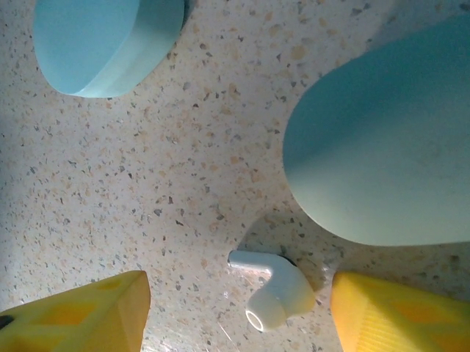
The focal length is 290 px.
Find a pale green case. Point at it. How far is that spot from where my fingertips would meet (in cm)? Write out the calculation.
Where the fingertips would meet: pixel (240, 285), depth ≈ 9.3 cm
Pale green case: pixel (382, 147), depth ≈ 5.6 cm
Ahead = object depth − fingertip depth = 5.6 − 9.3 = -3.7 cm
Right of the fingertips ≈ 2.8 cm
Down from the fingertips ≈ -4.1 cm
Straight-line distance = √(ahead² + right² + down²) = √((-3.7)² + 2.8² + (-4.1)²) = 6.2 cm
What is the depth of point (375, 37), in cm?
7.5
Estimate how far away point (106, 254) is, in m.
0.148
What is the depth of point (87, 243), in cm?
15.4
